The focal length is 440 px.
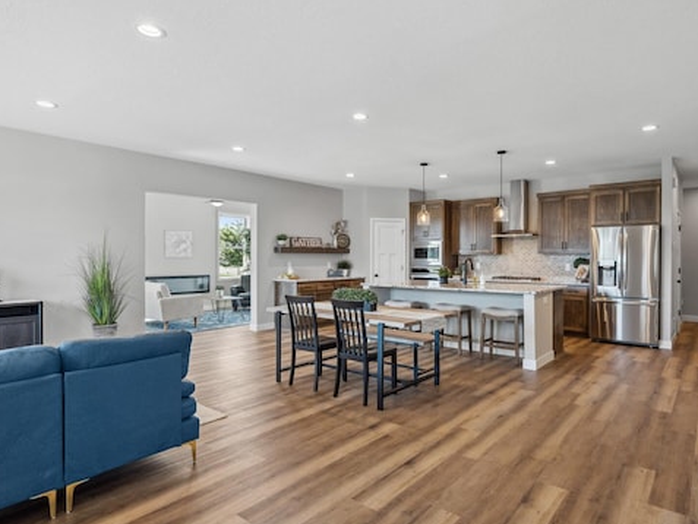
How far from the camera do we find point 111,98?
4.16 meters

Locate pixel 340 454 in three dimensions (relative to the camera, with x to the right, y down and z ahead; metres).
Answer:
(-0.05, 1.28, 2.94)

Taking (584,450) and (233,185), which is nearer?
(584,450)

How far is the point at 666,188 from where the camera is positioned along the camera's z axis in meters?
5.77

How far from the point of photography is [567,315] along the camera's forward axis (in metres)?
6.89

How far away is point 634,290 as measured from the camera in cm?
599

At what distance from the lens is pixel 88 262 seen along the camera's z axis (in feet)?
19.4

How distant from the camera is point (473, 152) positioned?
585 cm

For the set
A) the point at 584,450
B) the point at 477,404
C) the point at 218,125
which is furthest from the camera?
the point at 218,125

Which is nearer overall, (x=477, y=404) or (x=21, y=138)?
(x=477, y=404)

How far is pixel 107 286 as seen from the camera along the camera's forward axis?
19.2 feet

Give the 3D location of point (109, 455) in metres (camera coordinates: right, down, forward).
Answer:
(-1.28, 1.05, 2.52)

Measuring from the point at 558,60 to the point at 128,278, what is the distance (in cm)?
577

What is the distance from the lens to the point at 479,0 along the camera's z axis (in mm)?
2313

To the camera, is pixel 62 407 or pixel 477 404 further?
pixel 477 404

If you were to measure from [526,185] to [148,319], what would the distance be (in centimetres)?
789

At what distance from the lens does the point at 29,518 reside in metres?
2.39

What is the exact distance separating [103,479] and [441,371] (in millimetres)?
3296

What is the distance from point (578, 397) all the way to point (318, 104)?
3633mm

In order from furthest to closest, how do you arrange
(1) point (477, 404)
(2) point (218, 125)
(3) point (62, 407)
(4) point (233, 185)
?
(4) point (233, 185) → (2) point (218, 125) → (1) point (477, 404) → (3) point (62, 407)

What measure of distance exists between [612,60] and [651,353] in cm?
436

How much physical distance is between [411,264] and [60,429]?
24.1ft

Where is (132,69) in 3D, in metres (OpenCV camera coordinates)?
(-1.61, -1.45, 3.48)
